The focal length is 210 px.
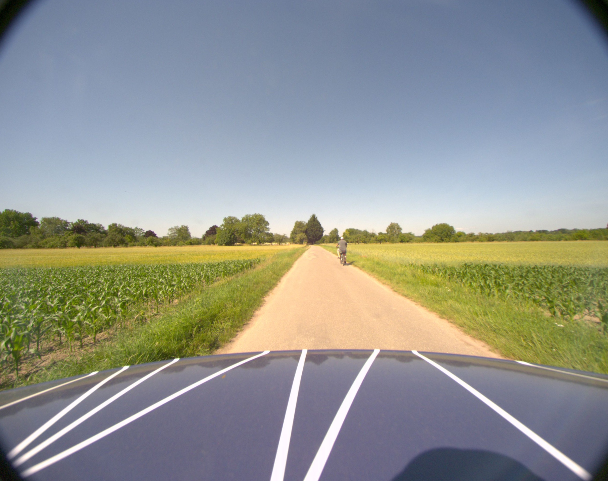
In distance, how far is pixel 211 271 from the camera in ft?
38.3

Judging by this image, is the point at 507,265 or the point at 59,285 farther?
the point at 507,265

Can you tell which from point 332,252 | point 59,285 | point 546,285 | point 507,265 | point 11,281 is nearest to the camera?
point 546,285

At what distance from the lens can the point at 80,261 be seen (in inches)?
916

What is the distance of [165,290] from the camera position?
733cm

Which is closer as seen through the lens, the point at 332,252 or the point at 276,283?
the point at 276,283

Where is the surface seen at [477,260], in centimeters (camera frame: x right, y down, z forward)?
(1174, 119, 1453)

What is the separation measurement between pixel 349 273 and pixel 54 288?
39.6 feet

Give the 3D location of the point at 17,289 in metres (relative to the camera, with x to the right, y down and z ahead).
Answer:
(-11.56, 1.88, 8.58)

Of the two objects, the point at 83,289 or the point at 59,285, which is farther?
the point at 59,285

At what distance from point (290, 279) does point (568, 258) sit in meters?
24.1

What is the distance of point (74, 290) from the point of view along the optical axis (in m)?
7.51

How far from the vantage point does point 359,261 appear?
50.5ft

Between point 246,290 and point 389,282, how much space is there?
5011 mm

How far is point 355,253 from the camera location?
22897mm

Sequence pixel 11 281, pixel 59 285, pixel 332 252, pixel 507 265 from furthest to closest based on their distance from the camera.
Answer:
pixel 332 252
pixel 507 265
pixel 11 281
pixel 59 285

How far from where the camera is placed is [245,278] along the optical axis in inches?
394

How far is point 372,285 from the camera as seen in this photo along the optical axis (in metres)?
7.86

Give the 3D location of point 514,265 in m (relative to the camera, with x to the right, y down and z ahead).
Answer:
(14.28, 1.54, 14.56)

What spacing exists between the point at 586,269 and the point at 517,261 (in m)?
2.98

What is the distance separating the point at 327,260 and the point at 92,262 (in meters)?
23.5

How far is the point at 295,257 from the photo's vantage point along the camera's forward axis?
742 inches

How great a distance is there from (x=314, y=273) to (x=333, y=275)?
1238mm
